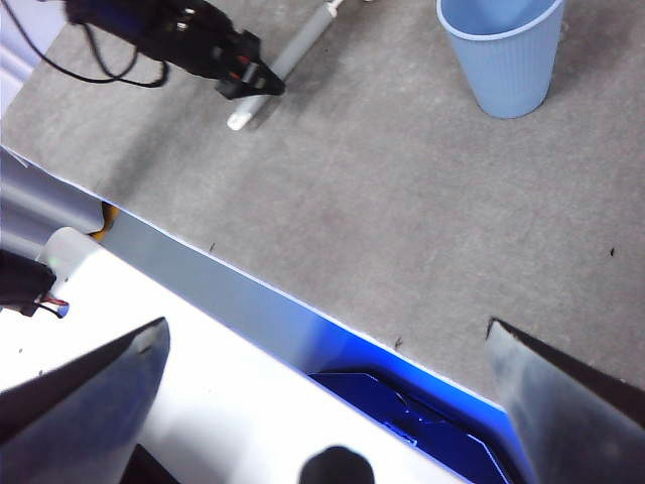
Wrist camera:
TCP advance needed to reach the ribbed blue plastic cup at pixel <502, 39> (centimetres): 19.3
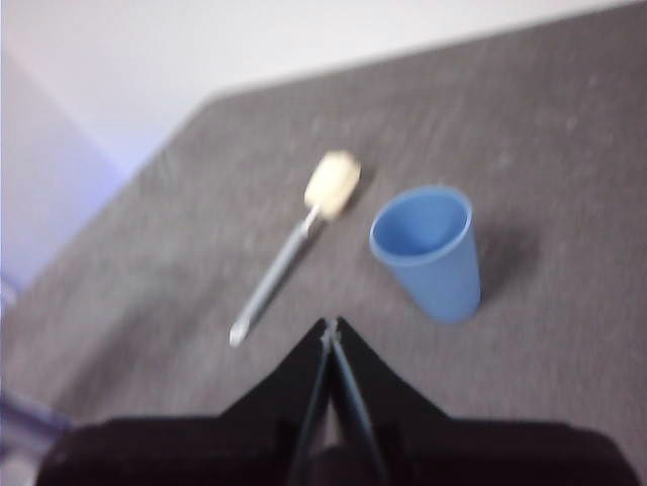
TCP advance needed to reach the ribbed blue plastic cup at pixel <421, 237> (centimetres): 27.6
